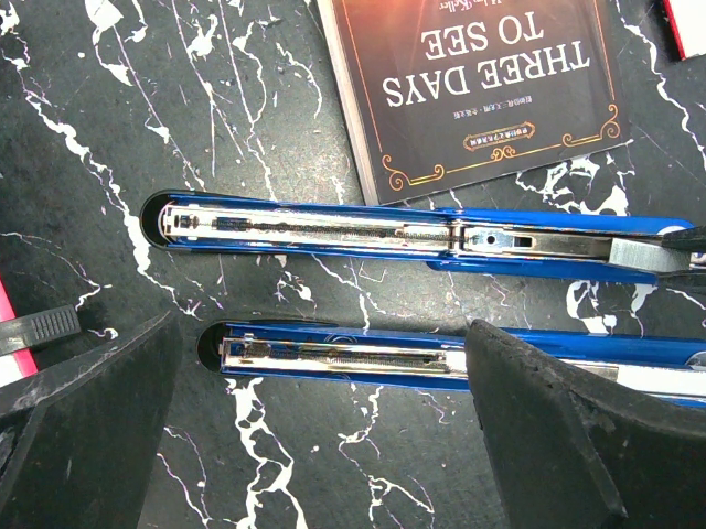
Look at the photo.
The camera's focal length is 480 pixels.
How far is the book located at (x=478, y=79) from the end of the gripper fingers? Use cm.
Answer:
15.8 cm
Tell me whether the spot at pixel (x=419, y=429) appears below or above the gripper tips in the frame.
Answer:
below
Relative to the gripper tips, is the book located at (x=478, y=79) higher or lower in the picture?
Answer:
higher
